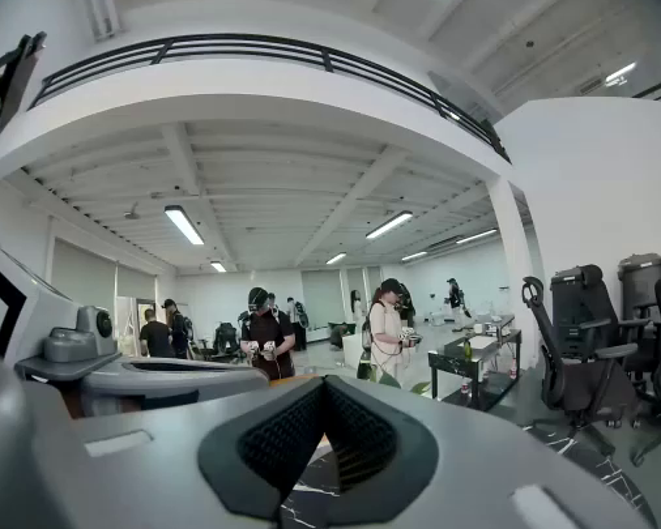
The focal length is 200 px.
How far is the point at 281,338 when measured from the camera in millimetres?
1848

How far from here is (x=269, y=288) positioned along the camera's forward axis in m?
5.266

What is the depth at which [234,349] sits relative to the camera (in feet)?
15.939

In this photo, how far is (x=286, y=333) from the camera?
6.075 feet
